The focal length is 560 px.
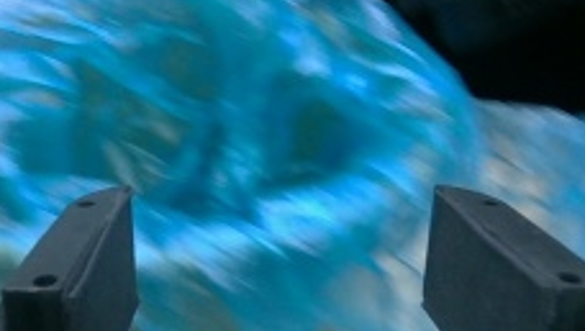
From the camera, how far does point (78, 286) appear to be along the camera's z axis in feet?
0.22

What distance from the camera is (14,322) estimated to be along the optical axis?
2.46 inches

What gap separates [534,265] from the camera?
79 mm

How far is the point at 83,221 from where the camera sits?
0.262 feet

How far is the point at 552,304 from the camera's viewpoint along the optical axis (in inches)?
2.91

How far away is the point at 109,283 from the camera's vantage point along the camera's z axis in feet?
0.26

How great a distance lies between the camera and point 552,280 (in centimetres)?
7.5

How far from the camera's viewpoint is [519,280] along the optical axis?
0.08 metres

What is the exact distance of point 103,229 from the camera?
79 millimetres
